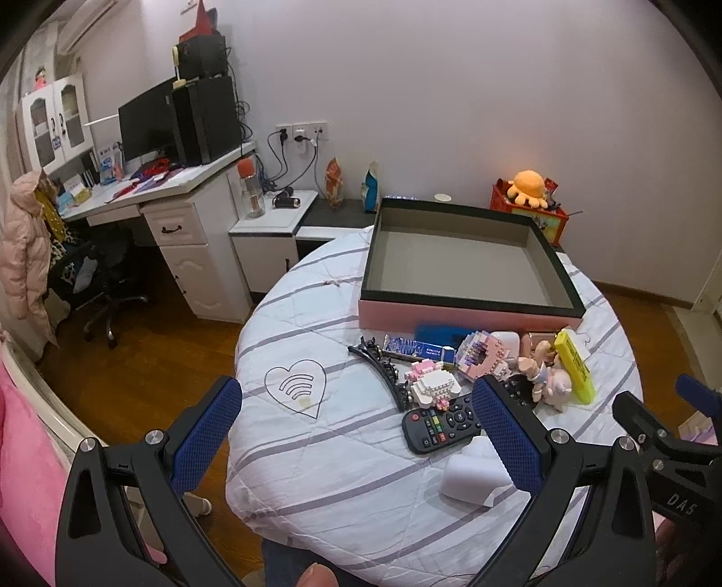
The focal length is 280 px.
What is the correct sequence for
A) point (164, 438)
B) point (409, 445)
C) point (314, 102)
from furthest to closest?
point (314, 102) > point (409, 445) > point (164, 438)

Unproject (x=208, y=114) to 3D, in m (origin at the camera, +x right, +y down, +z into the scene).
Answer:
(-0.582, -0.728, 0.817)

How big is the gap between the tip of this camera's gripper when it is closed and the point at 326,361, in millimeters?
169

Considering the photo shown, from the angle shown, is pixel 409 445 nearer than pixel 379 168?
Yes

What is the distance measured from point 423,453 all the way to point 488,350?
0.388 ft

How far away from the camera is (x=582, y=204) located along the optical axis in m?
1.027

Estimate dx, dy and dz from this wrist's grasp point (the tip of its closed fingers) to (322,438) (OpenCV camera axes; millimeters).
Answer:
(-29, 95, 101)

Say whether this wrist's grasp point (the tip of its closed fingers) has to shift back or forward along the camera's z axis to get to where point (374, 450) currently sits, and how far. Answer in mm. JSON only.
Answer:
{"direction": "forward", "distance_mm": 91}

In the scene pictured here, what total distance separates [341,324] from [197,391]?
40.48 inches

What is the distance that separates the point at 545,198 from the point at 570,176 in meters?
0.277

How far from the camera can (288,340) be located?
1.028ft

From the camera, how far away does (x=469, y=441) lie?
8.64 inches

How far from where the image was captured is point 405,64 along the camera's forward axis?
82.6cm

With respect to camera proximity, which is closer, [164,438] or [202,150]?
[164,438]

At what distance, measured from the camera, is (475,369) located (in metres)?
0.255

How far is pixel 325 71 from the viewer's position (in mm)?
892

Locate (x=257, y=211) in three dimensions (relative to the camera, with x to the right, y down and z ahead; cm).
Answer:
(-42.2, -37.1, 112.2)

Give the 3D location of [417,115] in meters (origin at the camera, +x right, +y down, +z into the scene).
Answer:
(0.270, -0.774, 0.979)

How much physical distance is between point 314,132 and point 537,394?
1.271m

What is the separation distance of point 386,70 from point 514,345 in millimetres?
1151

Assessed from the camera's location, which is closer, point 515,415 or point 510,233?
point 515,415

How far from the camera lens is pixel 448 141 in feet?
3.382

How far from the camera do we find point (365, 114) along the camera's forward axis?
1.016 meters

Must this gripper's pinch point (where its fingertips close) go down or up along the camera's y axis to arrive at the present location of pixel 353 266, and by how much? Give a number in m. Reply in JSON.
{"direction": "up", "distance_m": 0.080}

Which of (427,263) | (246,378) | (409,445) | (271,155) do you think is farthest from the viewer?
(271,155)

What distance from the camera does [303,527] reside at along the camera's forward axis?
0.560ft

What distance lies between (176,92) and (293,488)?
1.242 meters
